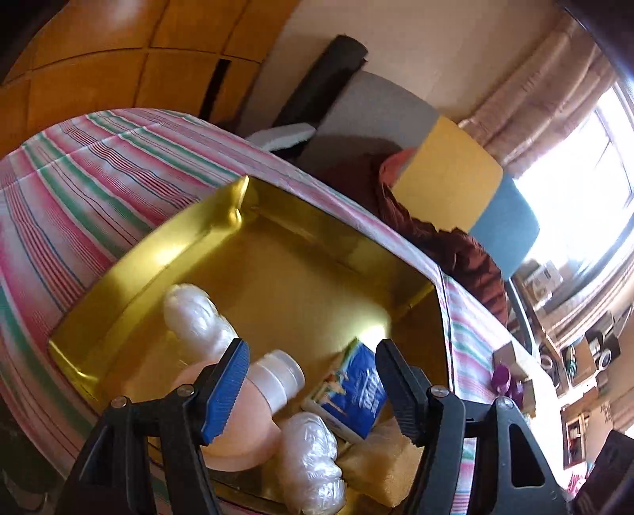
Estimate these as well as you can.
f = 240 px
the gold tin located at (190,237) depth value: 0.21 meters
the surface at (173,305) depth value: 0.14 meters
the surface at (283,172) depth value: 0.41 meters
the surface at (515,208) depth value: 0.77 meters
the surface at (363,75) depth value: 0.71 meters
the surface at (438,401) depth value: 0.07 meters
